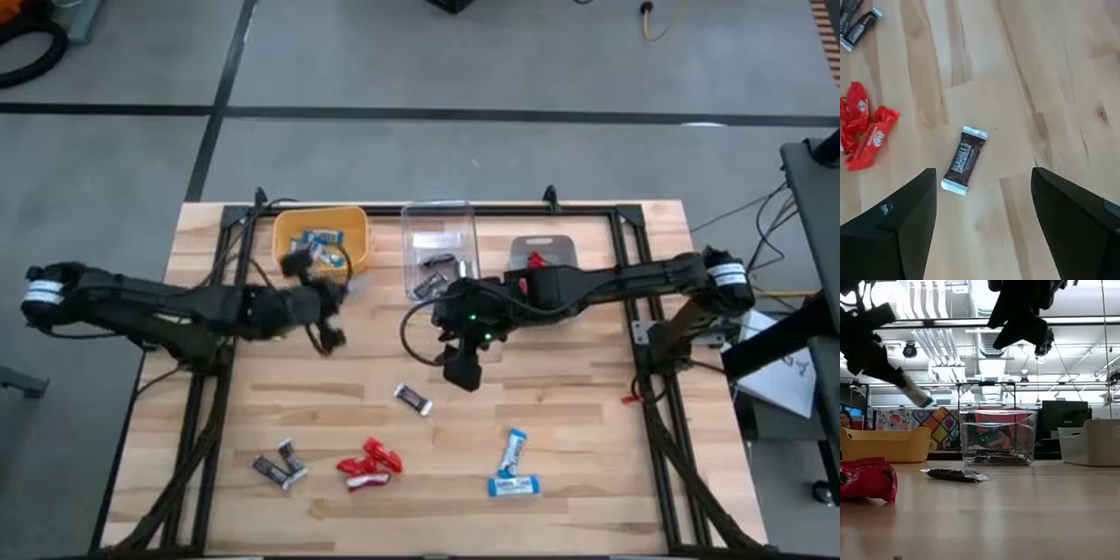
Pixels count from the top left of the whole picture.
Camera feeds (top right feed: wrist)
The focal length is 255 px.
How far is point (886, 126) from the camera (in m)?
0.32
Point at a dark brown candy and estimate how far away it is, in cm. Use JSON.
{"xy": [963, 158], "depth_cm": 29.0}
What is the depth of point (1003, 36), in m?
0.33
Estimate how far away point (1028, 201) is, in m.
0.27
